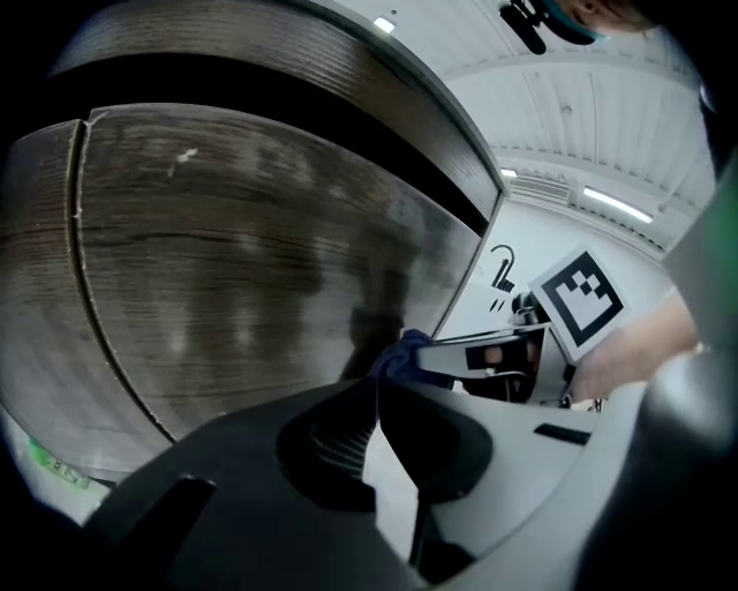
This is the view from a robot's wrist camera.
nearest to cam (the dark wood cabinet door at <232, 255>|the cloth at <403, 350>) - the dark wood cabinet door
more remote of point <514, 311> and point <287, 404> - point <514, 311>
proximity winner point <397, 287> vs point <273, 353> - point <273, 353>
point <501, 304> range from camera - 116.5 cm
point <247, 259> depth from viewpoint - 8.6 cm
